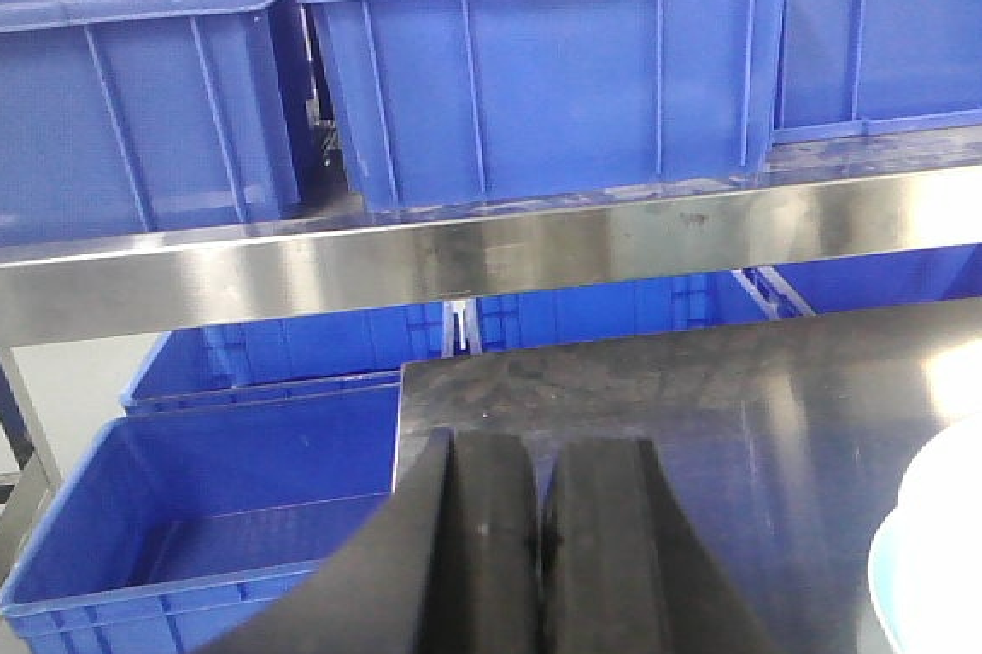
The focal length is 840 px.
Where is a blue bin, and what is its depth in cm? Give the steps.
Pixel: (494, 79)
Edge pixels: (330, 85), (777, 42)
Span in the image = sqrt((777 - 330)^2 + (85 - 42)^2) = 449 px
Actual span: about 32.5 cm
Depth = focal length * actual span / span in the image = 840 * 32.5 / 449 = 60.8 cm
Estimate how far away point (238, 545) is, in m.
1.107
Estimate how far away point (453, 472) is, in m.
0.106
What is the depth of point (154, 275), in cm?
56.9
